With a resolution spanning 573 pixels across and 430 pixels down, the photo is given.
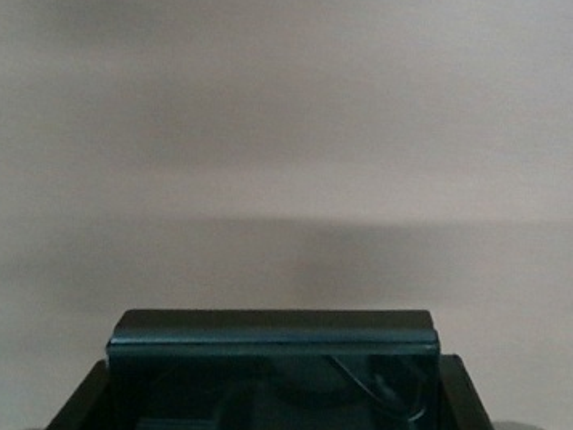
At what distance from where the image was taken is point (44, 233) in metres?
0.210

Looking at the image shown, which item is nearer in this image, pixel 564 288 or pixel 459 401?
pixel 459 401

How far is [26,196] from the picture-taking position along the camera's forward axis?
8.04 inches

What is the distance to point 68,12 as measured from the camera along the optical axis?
0.178 m

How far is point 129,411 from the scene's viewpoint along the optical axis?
5.41 inches

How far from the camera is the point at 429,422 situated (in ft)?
0.435

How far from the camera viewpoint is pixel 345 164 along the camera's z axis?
0.640 ft

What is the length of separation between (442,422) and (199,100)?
11.2cm

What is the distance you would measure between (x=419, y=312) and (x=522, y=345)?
0.337 feet

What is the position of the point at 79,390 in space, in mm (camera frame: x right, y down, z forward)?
(-45, 38, 143)

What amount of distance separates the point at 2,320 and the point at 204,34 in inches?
4.92

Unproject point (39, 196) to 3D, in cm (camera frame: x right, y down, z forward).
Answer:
(-7.9, -0.6, 20.4)

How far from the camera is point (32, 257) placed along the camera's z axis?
0.214m

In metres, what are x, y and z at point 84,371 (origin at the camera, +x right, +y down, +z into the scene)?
(-0.072, 0.056, 0.234)

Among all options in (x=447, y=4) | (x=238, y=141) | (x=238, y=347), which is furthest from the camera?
(x=238, y=141)

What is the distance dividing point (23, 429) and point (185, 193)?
11.8cm

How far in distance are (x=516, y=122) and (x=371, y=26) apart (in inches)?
2.15

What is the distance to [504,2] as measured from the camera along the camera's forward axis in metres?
0.171

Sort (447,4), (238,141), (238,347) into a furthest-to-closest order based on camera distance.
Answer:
(238,141), (447,4), (238,347)

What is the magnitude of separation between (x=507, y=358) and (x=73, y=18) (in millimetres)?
184

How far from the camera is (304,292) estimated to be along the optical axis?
0.216 metres

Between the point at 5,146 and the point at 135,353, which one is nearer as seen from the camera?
the point at 135,353
